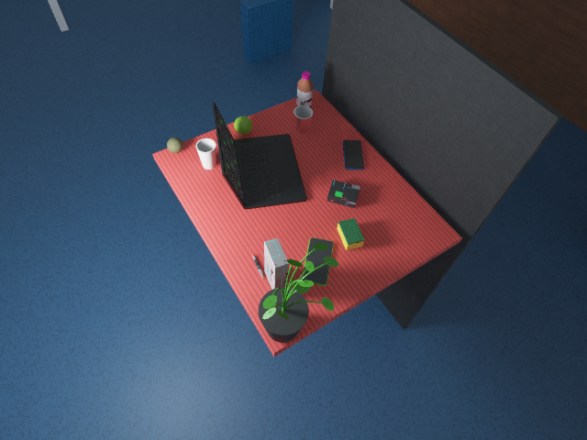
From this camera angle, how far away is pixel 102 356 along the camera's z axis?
6.609ft

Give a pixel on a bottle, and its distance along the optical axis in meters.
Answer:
(304,91), 1.630 meters

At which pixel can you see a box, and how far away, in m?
(275, 263), 1.125 m

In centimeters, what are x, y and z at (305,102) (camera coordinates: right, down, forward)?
(4.8, -45.8, 167.4)

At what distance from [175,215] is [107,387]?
3.135ft

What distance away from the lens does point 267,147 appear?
5.163 feet

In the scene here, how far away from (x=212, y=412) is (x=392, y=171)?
1295mm

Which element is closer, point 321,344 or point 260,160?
point 260,160

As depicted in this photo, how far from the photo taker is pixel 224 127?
4.795ft

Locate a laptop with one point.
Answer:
(259, 168)

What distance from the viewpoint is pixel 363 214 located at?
4.725ft

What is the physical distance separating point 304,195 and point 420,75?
0.519 m

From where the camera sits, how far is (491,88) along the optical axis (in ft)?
3.649

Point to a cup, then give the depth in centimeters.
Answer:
[303,118], 156.5 centimeters

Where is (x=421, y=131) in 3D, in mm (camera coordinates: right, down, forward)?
(418, -289, 1409)

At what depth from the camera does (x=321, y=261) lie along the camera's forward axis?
132.2cm

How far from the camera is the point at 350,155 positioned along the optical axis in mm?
1575

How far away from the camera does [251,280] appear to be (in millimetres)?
1285

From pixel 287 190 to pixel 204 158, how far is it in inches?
11.80

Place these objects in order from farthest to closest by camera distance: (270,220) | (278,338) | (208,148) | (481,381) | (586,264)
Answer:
(586,264) → (481,381) → (208,148) → (270,220) → (278,338)

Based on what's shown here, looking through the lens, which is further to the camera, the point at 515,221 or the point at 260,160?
the point at 515,221
